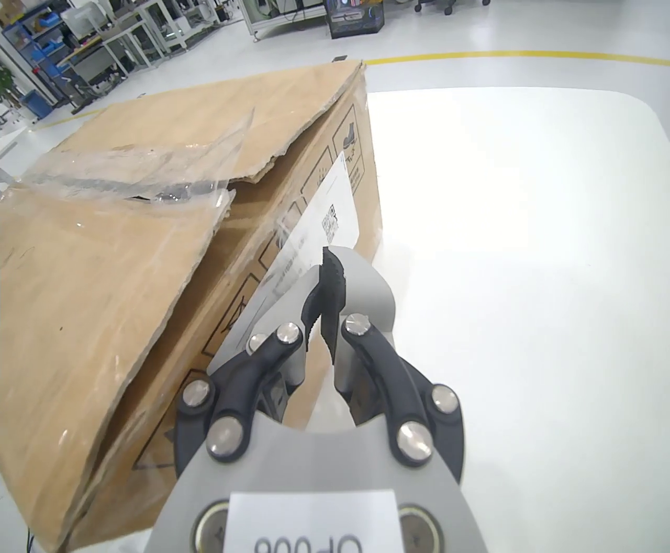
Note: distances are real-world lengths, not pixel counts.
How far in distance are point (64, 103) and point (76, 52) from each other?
3.324 ft

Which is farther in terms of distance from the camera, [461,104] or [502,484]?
[461,104]

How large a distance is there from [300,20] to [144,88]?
2132mm

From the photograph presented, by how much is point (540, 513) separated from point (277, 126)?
0.271m

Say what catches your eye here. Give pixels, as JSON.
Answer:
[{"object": "paper label", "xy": [314, 230]}]

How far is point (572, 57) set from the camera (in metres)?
1.294

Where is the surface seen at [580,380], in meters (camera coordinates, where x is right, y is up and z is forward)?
(0.182, -0.082, 0.162)

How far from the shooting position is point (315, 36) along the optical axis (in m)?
2.366

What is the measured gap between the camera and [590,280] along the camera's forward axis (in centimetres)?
19.2

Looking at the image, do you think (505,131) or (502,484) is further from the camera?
(505,131)

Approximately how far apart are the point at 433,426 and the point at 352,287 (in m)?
0.053

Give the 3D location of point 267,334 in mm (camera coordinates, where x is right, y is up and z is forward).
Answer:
(-20, -23, 86)

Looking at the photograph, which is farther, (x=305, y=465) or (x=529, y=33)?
(x=529, y=33)

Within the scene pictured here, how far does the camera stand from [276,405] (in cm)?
8.1

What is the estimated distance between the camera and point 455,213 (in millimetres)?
260

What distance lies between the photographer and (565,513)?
0.425ft

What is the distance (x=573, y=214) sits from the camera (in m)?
0.224

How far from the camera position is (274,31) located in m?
2.815
